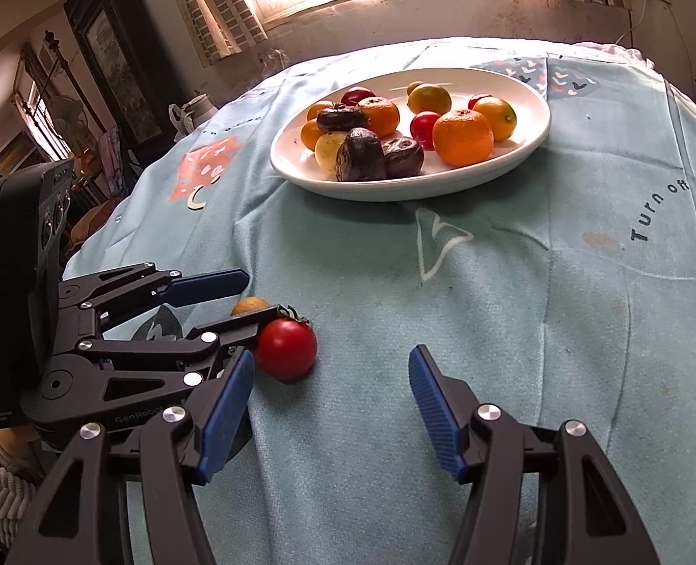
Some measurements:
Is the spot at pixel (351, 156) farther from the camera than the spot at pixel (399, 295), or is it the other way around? The spot at pixel (351, 156).
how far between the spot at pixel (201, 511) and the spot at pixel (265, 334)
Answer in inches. Approximately 4.0 inches.
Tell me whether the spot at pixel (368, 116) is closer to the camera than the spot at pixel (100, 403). No.
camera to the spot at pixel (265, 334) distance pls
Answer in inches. Approximately 5.7 inches.
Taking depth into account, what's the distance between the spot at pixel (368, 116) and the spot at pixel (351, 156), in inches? Approximately 2.8 inches.
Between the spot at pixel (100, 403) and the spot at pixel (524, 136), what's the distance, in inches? Approximately 11.9 inches.
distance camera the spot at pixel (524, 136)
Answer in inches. Approximately 7.9 inches.
